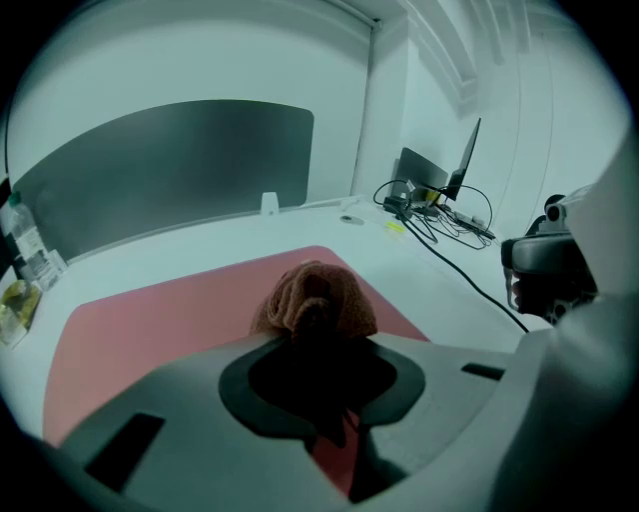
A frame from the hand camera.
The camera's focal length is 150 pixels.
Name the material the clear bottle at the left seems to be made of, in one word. Plastic
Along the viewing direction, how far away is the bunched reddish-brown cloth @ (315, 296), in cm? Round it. approximately 9 cm
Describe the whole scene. A white table against a pale wall holds a pinkish-red mat, with a bunched brown cloth just in front of the gripper. A dark grey panel stands along the back edge, with a bottle at the left and a tangle of black cables near a screen at the right. Part of a black and white robotic device shows at the right edge.
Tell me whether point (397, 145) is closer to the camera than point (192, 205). no
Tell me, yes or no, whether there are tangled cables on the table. Yes, toward the right.
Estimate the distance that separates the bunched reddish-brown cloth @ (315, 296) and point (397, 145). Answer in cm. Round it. approximately 75 cm
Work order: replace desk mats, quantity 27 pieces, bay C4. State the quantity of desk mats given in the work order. The work order gives a quantity of 27 pieces.
